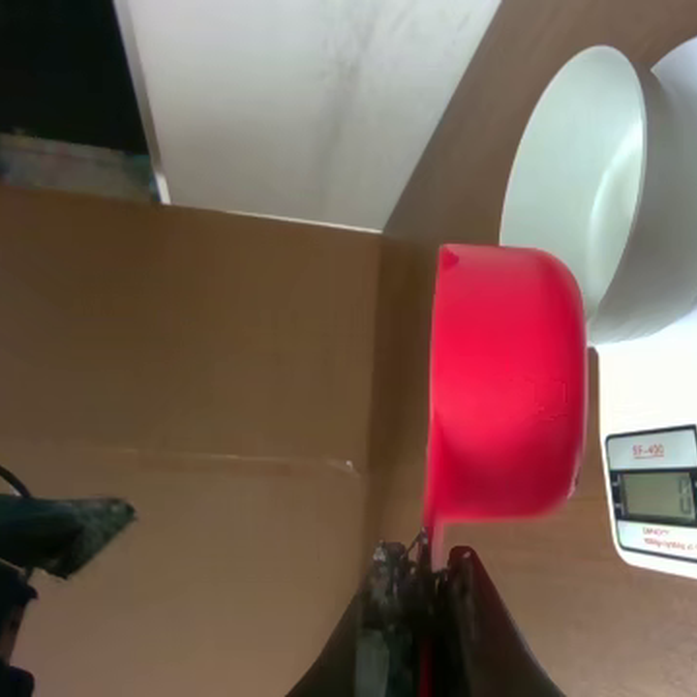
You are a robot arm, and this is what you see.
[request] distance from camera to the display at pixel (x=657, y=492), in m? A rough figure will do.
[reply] 0.28 m
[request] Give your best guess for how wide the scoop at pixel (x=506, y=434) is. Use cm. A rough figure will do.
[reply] 3 cm
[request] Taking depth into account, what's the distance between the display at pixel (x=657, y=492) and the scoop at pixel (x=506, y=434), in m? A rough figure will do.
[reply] 0.20 m
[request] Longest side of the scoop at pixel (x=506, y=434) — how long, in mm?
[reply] 49 mm
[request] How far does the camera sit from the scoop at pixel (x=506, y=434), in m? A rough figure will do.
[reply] 0.10 m
